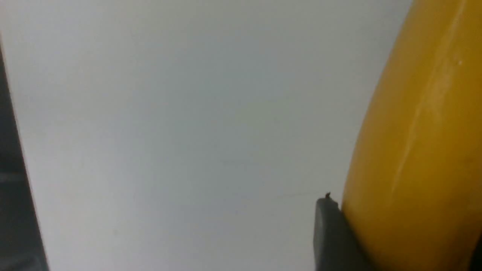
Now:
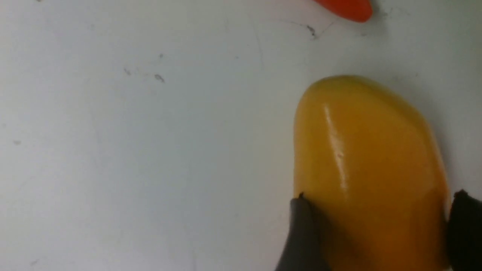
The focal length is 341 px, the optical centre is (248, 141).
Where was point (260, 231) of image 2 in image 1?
out of view
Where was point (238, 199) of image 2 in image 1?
out of view
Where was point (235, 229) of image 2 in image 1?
out of view
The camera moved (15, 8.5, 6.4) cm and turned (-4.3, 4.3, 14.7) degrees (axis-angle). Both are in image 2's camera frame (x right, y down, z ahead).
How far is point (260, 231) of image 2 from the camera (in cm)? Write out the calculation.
In image 1: out of view, so can't triangulate
Depth by eye ≈ 16.7 cm
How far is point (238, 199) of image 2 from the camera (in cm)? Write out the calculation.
In image 1: out of view, so can't triangulate
Depth by eye ≈ 16.3 cm
